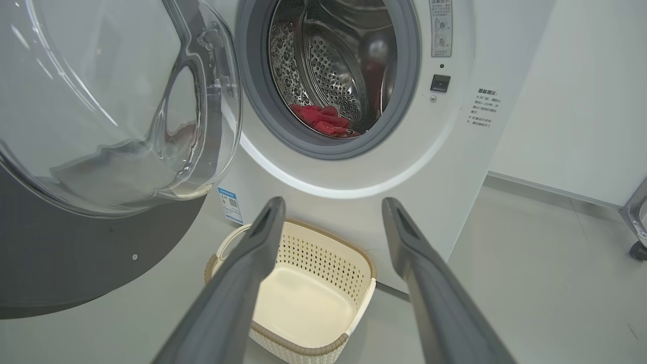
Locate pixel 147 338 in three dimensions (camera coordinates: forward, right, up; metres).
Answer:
(0.506, -0.368, -0.289)

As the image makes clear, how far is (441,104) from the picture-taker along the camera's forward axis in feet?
1.183

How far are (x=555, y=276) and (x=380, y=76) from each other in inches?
29.74

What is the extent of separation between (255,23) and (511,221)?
0.992 metres

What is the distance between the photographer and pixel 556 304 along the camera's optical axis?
0.599m

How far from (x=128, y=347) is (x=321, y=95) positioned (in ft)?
2.792

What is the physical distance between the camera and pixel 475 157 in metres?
0.361

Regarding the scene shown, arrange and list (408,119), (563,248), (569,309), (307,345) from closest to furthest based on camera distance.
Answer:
1. (408,119)
2. (307,345)
3. (569,309)
4. (563,248)

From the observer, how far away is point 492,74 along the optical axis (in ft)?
0.994

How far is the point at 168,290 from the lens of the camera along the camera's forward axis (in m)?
0.602

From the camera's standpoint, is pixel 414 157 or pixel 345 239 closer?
pixel 414 157

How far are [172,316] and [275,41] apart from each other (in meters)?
0.745

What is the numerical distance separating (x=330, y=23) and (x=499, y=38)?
1.983 ft

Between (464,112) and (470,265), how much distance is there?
0.531m

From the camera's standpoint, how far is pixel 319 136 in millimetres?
535

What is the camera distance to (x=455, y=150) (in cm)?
36.8

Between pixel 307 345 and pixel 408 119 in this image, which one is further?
pixel 307 345

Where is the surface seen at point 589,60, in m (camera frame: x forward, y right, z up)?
(0.681, 0.791, 0.418)

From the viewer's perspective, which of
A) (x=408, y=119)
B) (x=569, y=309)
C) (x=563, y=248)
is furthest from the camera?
(x=563, y=248)

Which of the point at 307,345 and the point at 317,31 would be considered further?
the point at 317,31

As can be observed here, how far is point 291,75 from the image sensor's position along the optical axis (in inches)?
30.48

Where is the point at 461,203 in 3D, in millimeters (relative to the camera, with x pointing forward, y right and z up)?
(410, 231, -5)

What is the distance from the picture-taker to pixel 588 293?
0.626m
